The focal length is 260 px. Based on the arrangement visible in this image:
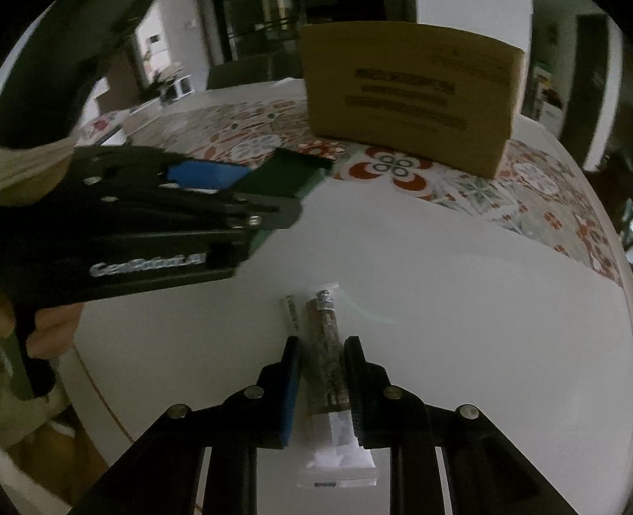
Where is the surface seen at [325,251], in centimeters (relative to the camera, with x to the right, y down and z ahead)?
(0.6, -0.4, 17.3)

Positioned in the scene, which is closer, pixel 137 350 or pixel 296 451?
pixel 296 451

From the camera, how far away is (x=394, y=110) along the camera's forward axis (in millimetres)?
227

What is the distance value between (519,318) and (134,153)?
9.56 inches

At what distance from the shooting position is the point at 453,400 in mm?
100

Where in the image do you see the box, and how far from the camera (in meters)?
[410,92], 0.201 meters

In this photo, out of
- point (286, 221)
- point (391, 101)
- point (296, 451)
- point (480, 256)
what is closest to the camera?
point (296, 451)

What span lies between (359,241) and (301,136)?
21.1 cm

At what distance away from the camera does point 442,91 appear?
7.17 inches

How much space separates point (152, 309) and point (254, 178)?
0.12 metres

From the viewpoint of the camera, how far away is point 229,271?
0.246 ft

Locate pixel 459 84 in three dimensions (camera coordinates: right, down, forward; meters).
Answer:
(0.127, -0.160, 0.167)

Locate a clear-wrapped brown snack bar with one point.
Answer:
[325, 350]

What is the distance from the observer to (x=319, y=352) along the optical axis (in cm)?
11.2

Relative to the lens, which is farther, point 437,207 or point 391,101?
point 391,101

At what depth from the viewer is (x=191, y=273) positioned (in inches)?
2.53

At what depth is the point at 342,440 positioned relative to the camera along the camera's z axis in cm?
9.1

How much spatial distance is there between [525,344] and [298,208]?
15.9 centimetres

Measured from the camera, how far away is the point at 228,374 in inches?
4.82
